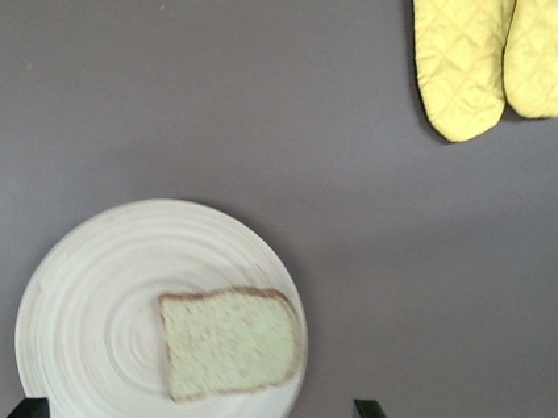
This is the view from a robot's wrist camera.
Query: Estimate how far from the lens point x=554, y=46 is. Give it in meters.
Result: 0.597 m
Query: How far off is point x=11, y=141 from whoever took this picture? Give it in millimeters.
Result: 529 mm
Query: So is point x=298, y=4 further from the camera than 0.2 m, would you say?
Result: Yes
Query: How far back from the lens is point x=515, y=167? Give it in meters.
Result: 0.622 m
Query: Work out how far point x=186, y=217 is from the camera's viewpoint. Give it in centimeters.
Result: 52.9 cm
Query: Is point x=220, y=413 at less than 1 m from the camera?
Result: Yes
